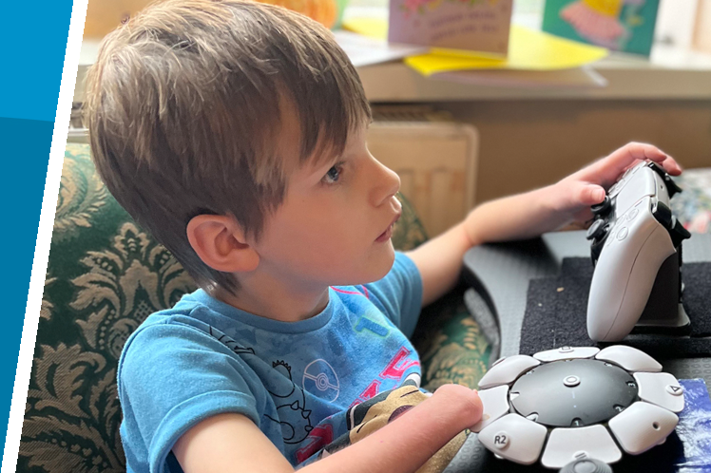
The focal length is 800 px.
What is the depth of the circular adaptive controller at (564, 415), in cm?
62.2
